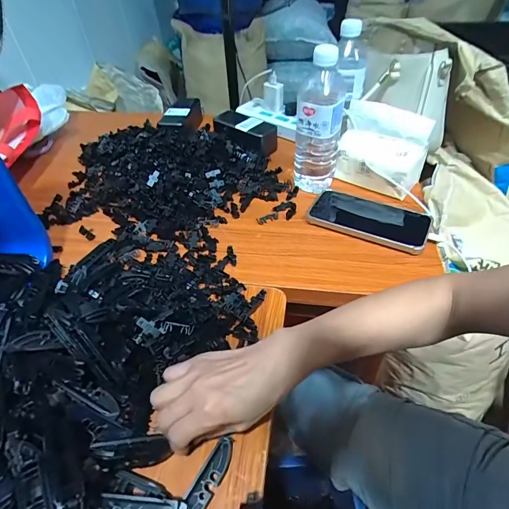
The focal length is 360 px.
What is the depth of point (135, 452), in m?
0.302
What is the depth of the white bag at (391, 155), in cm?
56.1
